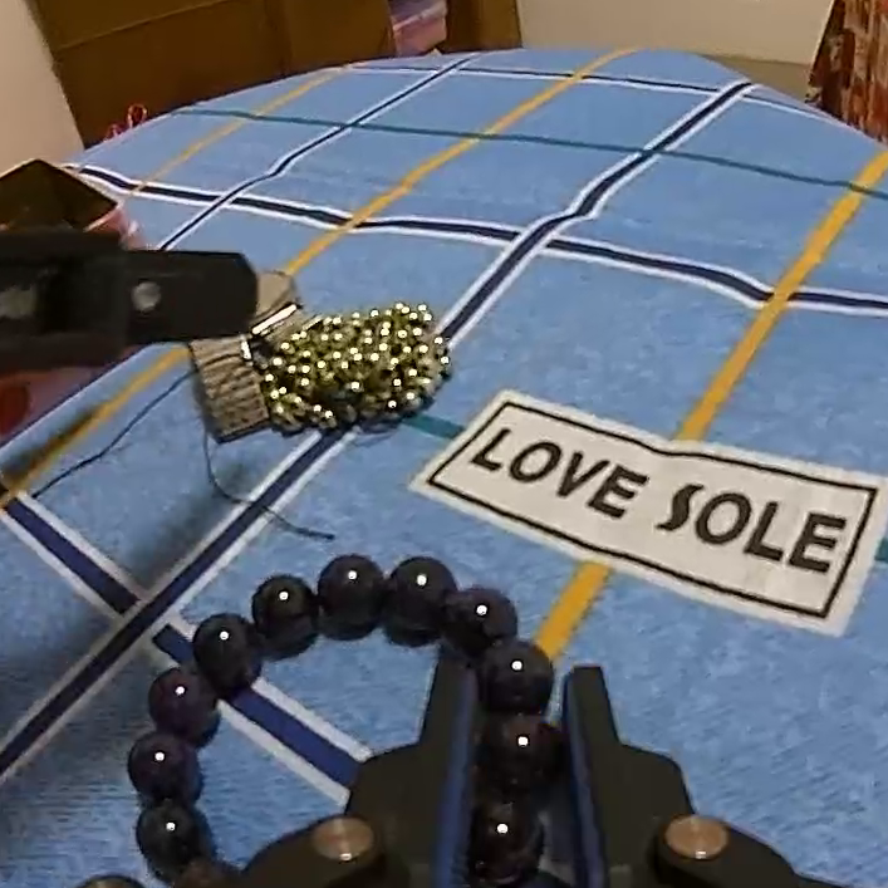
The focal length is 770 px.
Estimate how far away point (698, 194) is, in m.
0.238
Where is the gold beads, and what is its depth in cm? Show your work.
Position in the image: (359, 367)
Opposite edges: (260, 386), (448, 353)
Size in pixels = √((448 − 260)² + (386 − 353)²) = 191 px
Real size ≈ 5.0 cm
Distance = focal length × real size ÷ size in pixels = 770 × 5.0 ÷ 191 = 20.2 cm
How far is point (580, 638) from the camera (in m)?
0.138
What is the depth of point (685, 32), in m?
1.845
